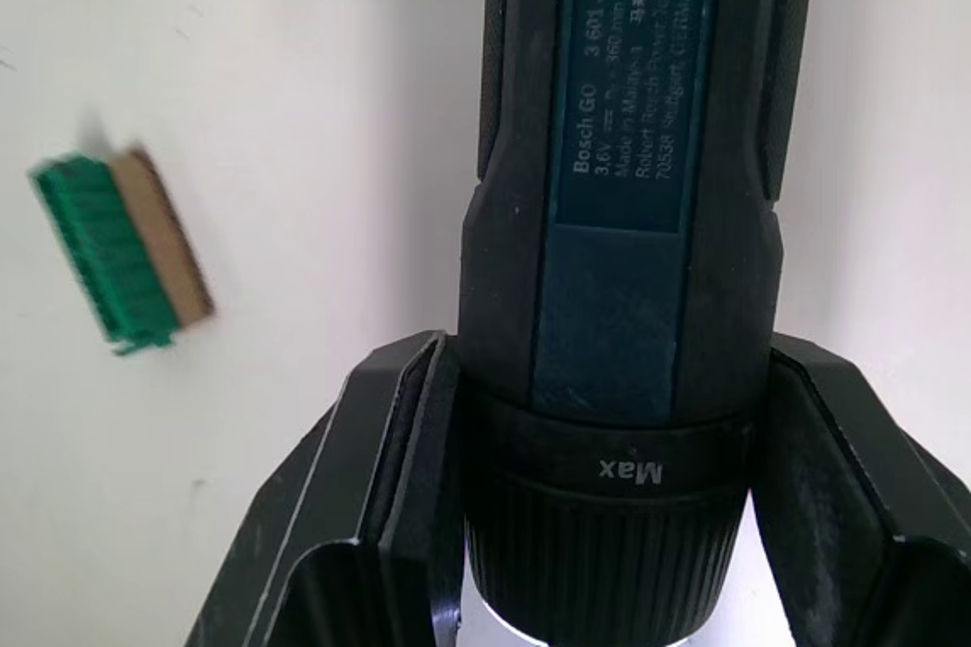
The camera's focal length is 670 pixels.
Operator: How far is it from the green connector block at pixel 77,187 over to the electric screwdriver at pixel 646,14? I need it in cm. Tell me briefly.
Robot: The distance is about 15.2 cm.
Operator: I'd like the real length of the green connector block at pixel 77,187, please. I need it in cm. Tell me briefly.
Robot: Looks like 4.9 cm.
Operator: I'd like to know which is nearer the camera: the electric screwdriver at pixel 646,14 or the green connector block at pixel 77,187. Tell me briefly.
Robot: The electric screwdriver is nearer.
